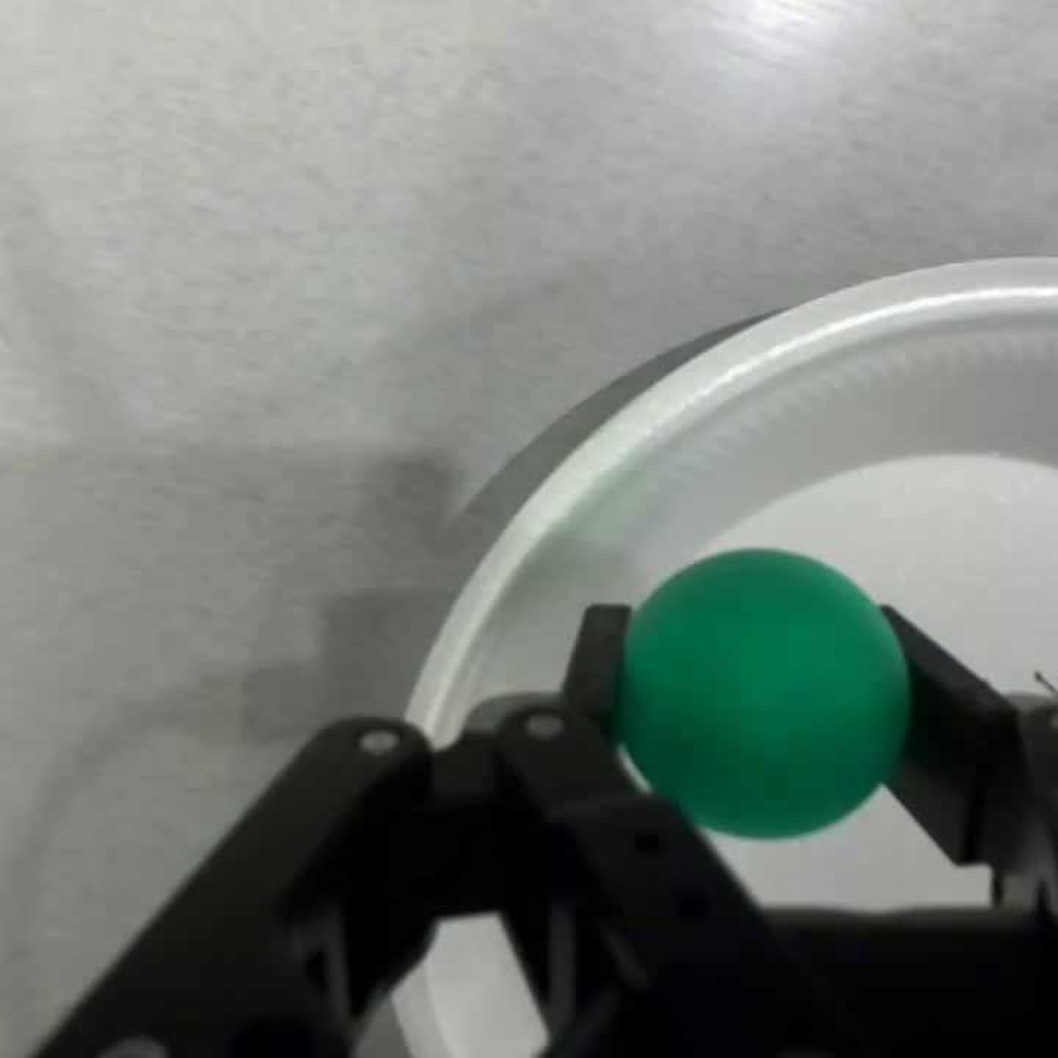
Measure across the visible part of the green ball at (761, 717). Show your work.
True size ≈ 4.2 cm
Edge pixels: (745, 834), (784, 553)
Size in the image = √((784 − 745)² + (834 − 553)²) = 284 px
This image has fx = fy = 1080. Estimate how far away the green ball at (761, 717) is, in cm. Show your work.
Depth = focal length × true size / size in the image = 1080 × 4.2 / 284 = 16.0 cm
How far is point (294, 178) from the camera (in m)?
0.189
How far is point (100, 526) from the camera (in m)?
0.201
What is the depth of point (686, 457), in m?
0.188
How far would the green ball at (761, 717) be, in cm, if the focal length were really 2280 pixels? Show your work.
Depth = focal length × true size / size in the image = 2280 × 4.2 / 284 = 33.7 cm
